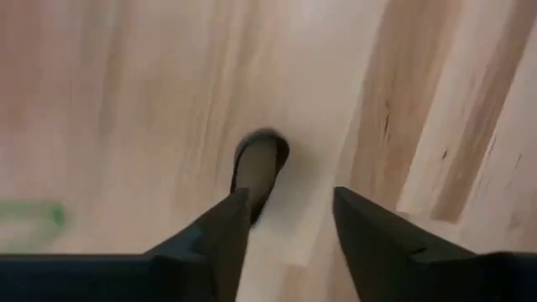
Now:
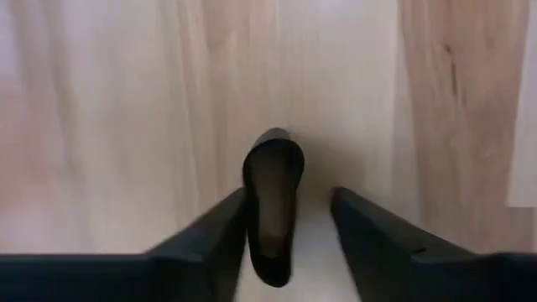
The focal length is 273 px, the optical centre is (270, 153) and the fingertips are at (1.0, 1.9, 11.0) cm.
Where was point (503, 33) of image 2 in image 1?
[417, 106]
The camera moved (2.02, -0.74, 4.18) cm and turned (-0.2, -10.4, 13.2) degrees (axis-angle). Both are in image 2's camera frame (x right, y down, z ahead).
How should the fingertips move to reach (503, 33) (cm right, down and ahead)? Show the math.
Same point in image 1: (417, 106)
Lens distortion: small
Corrected for the turn = (417, 106) rotated by (0.2, 10.4, -13.2) degrees = (471, 57)
Disparity in x = 471 - 503 = -32 px
Pixels from centre = 471 - 270 = 201 px
Depth = (focal length · move right - pixels from centre · move ahead) / disparity = (273 · 2.02 - 201 · 4.18) / (-32) = (551.46 - 840.18) / (-32) = -288.72 / (-32) = 9.0 cm
Right of the camera = (x - centre x) · depth / focal length = (503 - 270) · 9.0 / 273 = 7.7 cm
Down from the camera = (y - centre y) · depth / focal length = (33 - 153) · 9.0 / 273 = -4.0 cm
Offset = (right, down, depth) - fingertips = (7.7, -4.0, 9.0) - (1.0, 1.9, 11.0) = (6.7, -5.9, -2.0) cm
Between the fingers? no
